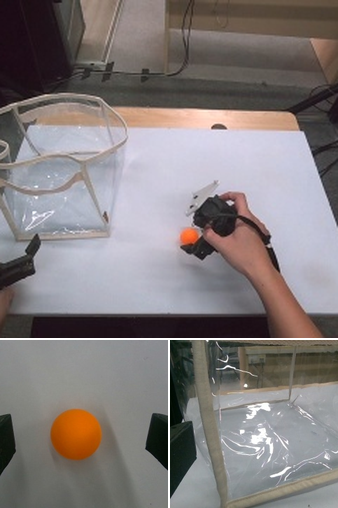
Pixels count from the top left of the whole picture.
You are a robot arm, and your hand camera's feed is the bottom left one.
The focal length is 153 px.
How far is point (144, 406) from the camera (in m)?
0.146
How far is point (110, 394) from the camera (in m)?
0.148
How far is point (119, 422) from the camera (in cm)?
14.4
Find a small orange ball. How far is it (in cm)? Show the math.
Position in the image: (76, 434)
Edge pixels: (76, 408), (76, 460)
Span in the image = 460 - 408 = 52 px
Real span: about 3.9 cm
Distance = focal length * real span / span in the image = 153 * 3.9 / 52 = 11.5 cm
